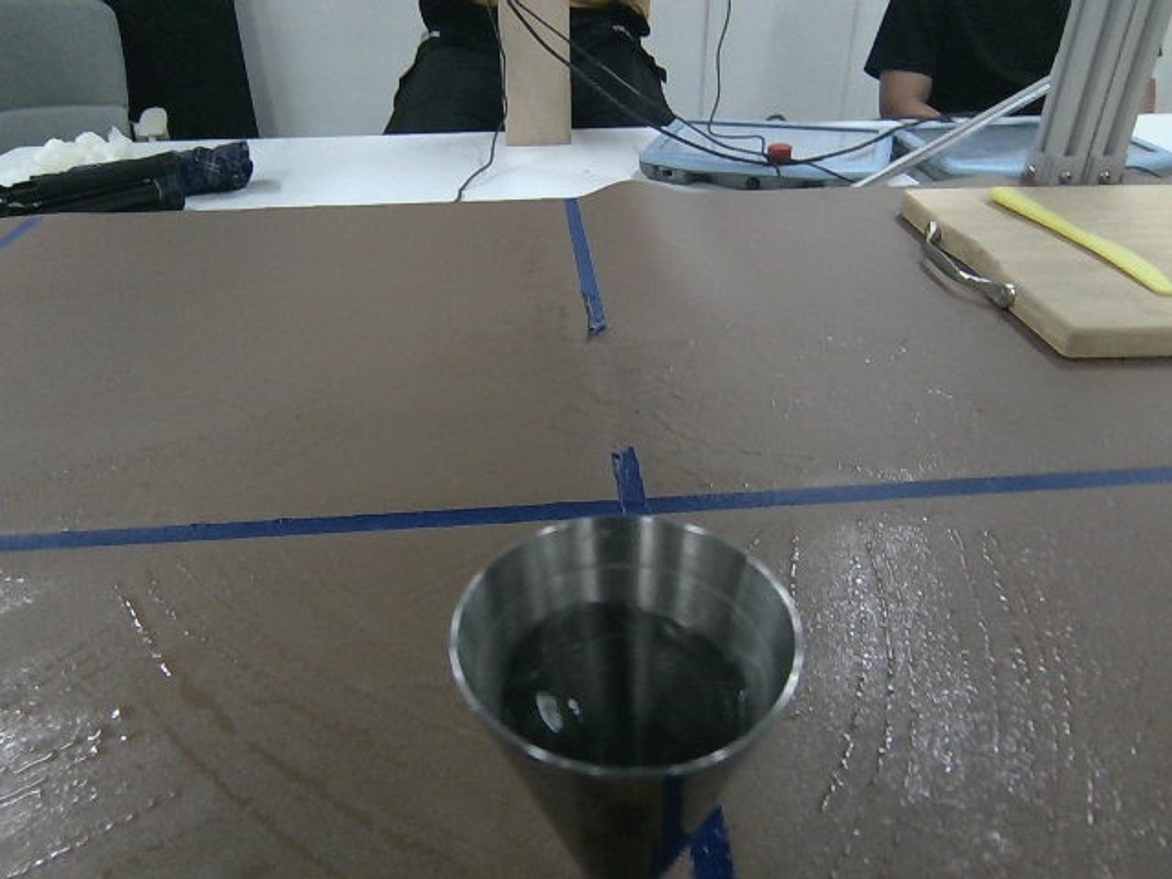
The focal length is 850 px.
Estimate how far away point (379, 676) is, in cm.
25.9
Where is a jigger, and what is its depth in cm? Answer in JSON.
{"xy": [625, 651], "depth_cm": 13.9}
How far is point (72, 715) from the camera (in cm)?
24.8
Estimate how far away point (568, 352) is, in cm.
43.9
